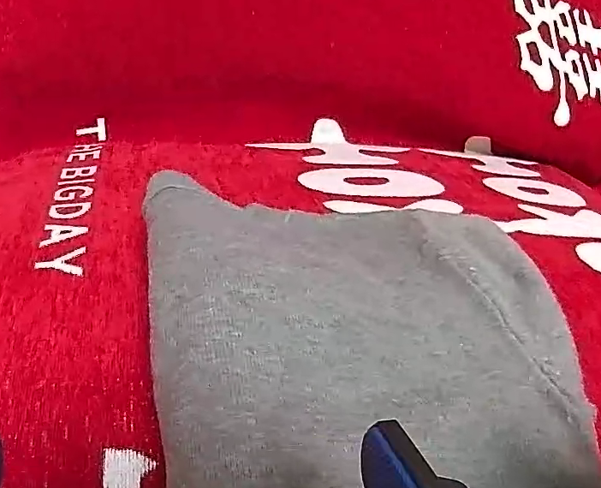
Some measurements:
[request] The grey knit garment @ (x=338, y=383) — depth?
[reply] 0.194 metres.
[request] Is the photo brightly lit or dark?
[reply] The photo is fairly brightly lit, with the colours showing clearly.
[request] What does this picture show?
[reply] A piece of grey fabric lies on a bright red cloth surface decorated with white characters and lettering.
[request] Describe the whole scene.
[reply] A folded grey cloth item with a visible seam rests on red fabric printed with white Chinese-style characters and the English words "THE BIG DAY". More red fabric with white characters rises behind it. A dark blue and black piece, likely part of the gripper, pokes in at the bottom edge.
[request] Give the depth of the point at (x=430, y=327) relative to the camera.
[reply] 0.230 metres.
